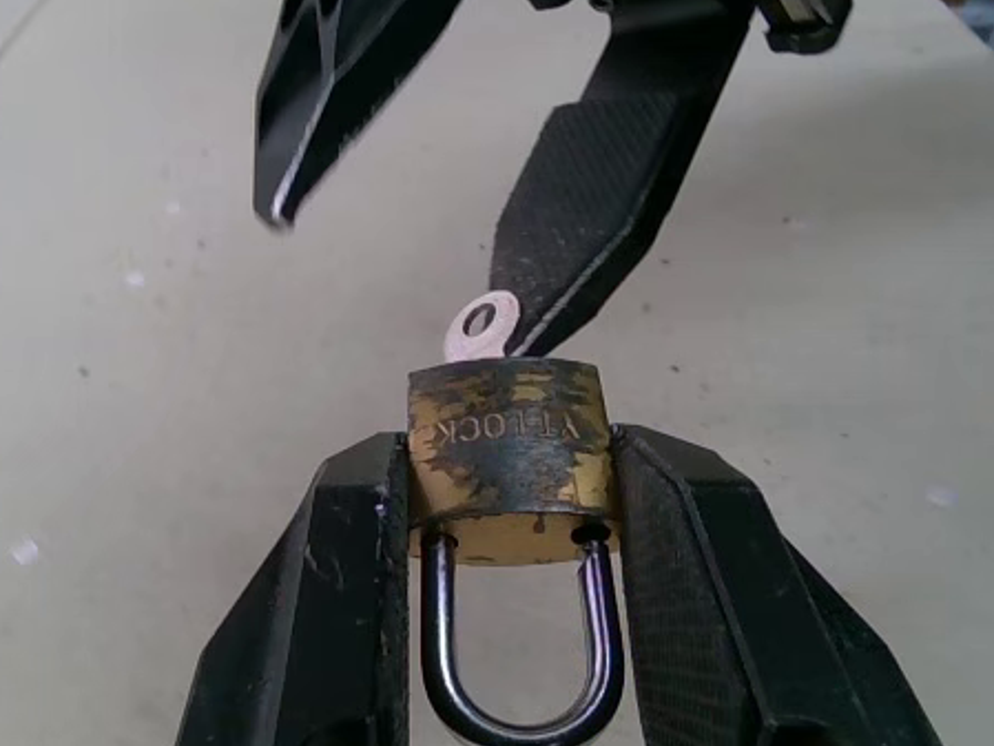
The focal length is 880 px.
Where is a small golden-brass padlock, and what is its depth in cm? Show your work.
Position in the image: (508, 432)
Edge pixels: (512, 359), (512, 563)
Span in the image = 563 - 359 = 204 px
True span ≈ 2.4 cm
Depth = focal length · true span / span in the image = 880 · 2.4 / 204 = 10.4 cm
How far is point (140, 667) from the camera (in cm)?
16.6
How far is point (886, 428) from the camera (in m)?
0.19
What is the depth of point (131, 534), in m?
0.19
